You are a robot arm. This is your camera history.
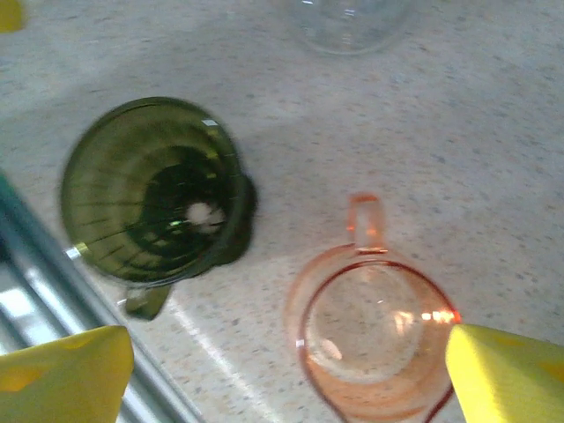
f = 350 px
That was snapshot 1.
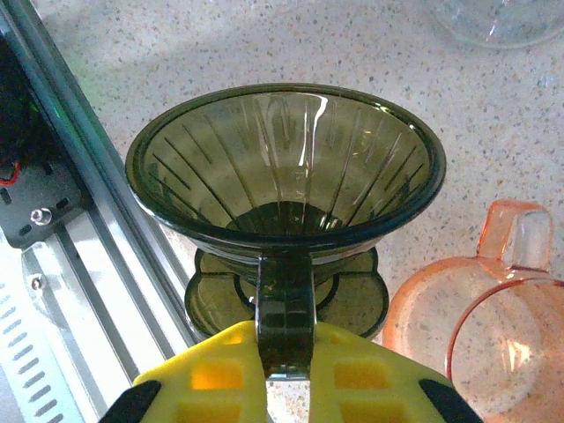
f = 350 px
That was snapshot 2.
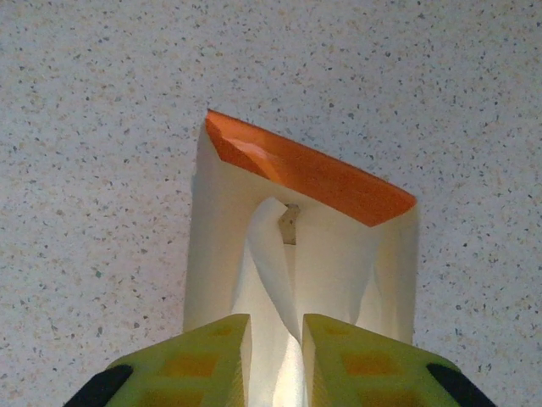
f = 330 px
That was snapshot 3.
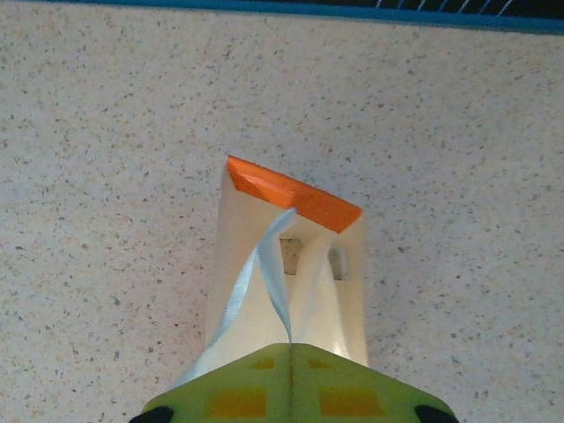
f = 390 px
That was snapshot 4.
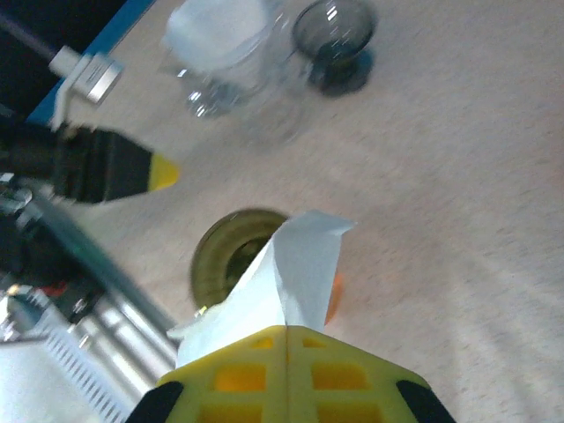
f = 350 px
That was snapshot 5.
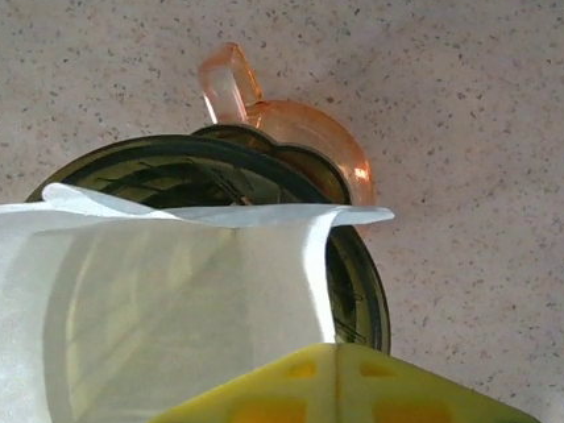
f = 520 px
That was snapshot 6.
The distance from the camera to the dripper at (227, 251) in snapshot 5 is 0.302 m.
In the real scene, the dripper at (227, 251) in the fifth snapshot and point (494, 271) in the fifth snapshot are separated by 0.289 m, point to point.
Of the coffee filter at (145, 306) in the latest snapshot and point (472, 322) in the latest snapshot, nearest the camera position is the coffee filter at (145, 306) in the latest snapshot.
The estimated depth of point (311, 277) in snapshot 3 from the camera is 0.202 m.
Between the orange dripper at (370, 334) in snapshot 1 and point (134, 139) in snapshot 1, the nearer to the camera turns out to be point (134, 139) in snapshot 1.
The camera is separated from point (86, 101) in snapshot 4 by 0.276 m.
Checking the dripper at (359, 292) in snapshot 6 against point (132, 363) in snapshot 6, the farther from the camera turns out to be point (132, 363) in snapshot 6.
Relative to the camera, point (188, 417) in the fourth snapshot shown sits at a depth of 0.060 m.
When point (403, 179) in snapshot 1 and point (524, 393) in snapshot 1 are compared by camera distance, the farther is point (403, 179) in snapshot 1.
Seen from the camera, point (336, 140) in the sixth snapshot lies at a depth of 0.275 m.
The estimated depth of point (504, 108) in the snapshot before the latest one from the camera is 0.424 m.
